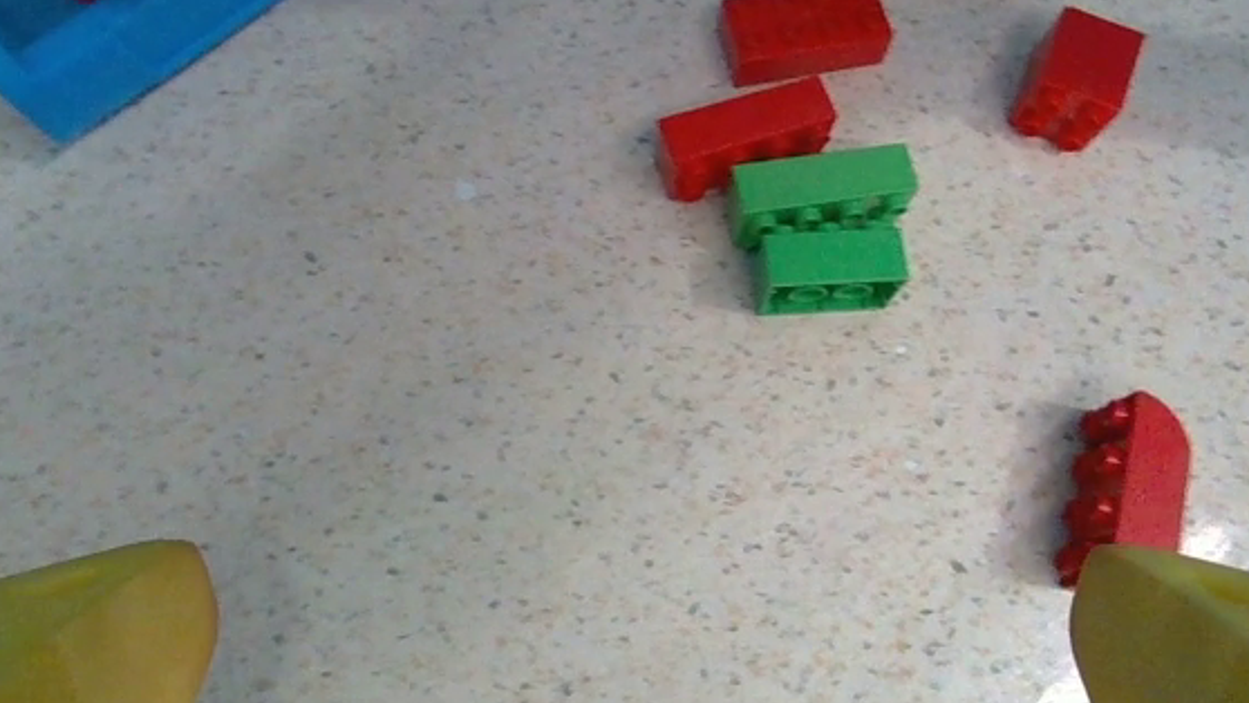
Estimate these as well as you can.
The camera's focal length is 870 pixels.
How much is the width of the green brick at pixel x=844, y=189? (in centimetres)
2.5 cm.
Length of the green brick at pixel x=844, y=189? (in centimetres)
6.6 cm.
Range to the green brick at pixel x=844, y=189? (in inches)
12.0 in.
